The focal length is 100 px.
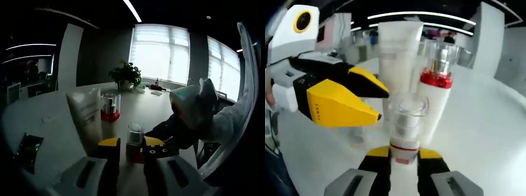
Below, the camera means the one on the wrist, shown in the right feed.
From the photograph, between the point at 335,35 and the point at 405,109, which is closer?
the point at 405,109

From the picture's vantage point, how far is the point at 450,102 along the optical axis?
272mm

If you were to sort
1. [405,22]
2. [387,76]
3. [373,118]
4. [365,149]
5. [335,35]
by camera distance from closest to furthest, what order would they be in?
1. [373,118]
2. [405,22]
3. [387,76]
4. [365,149]
5. [335,35]

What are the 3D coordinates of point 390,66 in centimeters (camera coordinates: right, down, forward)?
(-0.7, -4.0, 12.3)

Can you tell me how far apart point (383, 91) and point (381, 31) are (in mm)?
81

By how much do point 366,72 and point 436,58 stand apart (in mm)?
76

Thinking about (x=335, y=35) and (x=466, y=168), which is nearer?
(x=466, y=168)

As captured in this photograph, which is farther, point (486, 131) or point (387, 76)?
point (486, 131)

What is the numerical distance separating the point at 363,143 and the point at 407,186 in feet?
0.355

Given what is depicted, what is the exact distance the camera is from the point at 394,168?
128 millimetres

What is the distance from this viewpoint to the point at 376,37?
2.502 m

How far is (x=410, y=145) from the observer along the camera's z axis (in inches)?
3.17

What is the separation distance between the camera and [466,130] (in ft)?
0.590

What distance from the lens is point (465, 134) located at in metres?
0.171

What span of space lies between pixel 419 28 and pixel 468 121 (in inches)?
9.54

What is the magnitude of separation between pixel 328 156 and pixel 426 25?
5120mm

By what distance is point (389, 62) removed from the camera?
0.120 metres

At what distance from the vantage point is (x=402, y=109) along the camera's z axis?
0.070m

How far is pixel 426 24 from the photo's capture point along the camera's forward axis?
3.531 meters

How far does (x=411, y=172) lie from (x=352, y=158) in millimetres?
102

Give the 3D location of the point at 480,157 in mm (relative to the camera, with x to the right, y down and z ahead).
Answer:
(168, 119, 116)

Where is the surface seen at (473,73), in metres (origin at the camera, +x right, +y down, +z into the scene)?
(0.630, -0.210, 0.610)

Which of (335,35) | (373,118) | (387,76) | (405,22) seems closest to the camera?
(373,118)
